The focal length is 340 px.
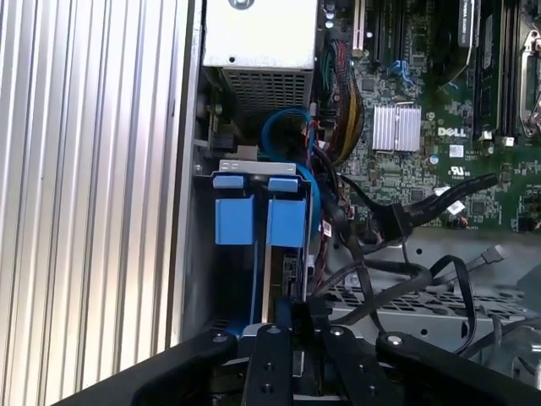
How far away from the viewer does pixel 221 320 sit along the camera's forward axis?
0.263m

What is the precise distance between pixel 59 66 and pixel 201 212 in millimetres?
288

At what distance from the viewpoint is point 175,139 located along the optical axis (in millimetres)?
356

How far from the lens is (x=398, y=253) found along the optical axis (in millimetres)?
329

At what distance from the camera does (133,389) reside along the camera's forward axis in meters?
0.080

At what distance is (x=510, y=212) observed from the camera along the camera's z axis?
312 millimetres

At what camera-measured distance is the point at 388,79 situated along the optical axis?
32.0 centimetres

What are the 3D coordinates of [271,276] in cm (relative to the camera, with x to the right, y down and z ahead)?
(0.0, 4.0, 19.5)

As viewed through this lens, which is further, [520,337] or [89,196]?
[89,196]

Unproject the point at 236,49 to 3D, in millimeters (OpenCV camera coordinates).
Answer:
(-19, -87, 184)

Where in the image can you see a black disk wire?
[397,222]

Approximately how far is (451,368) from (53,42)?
45.8 cm

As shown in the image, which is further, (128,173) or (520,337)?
(128,173)

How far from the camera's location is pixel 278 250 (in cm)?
19.5

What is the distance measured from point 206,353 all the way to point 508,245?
0.332 m

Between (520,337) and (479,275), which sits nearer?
(520,337)

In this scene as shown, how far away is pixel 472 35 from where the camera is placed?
0.250 m

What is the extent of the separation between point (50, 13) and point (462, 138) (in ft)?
1.492
